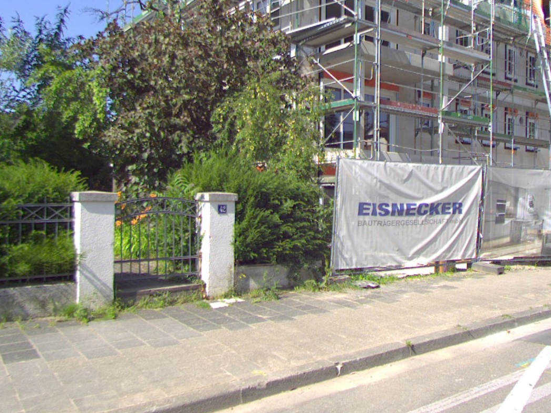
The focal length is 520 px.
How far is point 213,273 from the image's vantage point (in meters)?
7.38

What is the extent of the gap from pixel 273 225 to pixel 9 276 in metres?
3.57

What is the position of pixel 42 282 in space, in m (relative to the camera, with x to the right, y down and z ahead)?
(-2.67, 0.84, 6.21)

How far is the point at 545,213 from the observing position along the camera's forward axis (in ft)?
34.0

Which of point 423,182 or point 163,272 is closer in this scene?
point 163,272

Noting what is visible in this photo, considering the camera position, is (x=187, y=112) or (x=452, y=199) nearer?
(x=452, y=199)

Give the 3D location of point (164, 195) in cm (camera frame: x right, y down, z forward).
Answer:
(-152, -15, 732)

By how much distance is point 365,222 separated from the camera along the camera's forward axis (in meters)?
8.56

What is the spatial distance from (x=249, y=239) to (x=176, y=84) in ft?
14.2

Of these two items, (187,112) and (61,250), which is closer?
(61,250)

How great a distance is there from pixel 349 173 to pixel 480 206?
3189mm

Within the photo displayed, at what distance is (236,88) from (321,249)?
370cm

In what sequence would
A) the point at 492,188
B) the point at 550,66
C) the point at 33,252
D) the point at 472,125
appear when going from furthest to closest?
the point at 550,66 → the point at 472,125 → the point at 492,188 → the point at 33,252

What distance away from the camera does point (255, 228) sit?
759 centimetres

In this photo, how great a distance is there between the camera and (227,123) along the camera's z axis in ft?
29.2

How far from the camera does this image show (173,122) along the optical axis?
1035 cm

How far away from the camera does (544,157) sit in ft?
78.7

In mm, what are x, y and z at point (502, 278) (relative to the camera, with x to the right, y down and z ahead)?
(3940, 1202, 8880)

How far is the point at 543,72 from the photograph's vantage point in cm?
2388

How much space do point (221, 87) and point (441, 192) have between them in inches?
187

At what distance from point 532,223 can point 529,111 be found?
49.4 feet

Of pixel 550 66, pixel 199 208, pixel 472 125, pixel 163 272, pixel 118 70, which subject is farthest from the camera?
pixel 550 66

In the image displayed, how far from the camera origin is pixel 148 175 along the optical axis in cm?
1040
